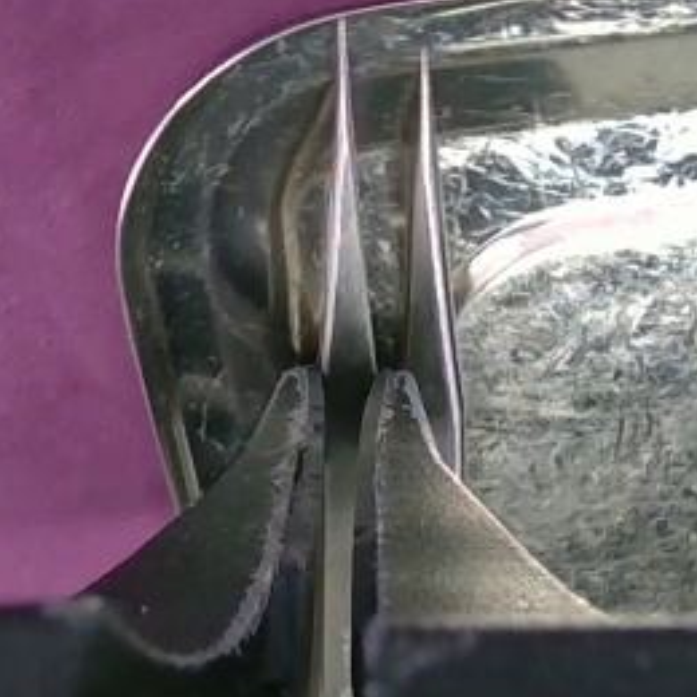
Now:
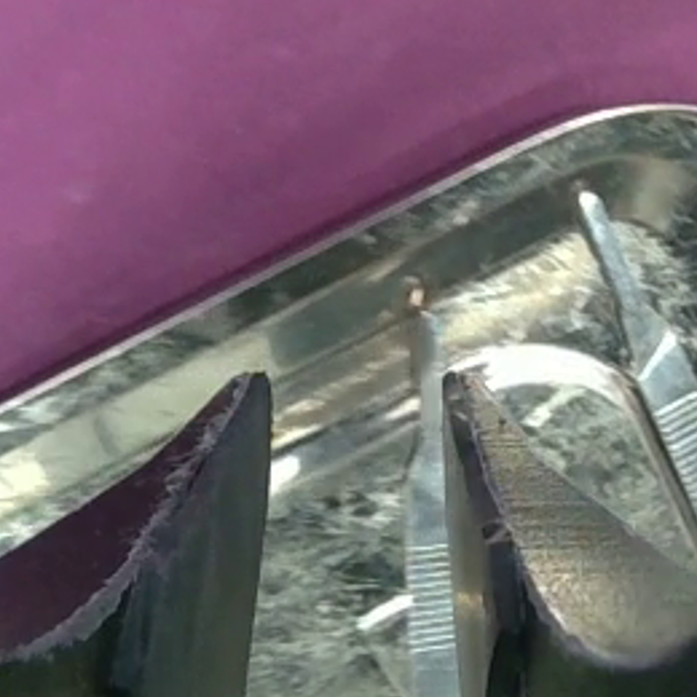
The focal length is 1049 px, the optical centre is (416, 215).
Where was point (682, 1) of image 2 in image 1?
out of view
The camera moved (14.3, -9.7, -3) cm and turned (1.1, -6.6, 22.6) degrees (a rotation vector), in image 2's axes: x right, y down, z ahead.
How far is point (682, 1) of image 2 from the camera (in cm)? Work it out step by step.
In image 1: out of view, so can't triangulate
Estimated depth ≈ 15.4 cm
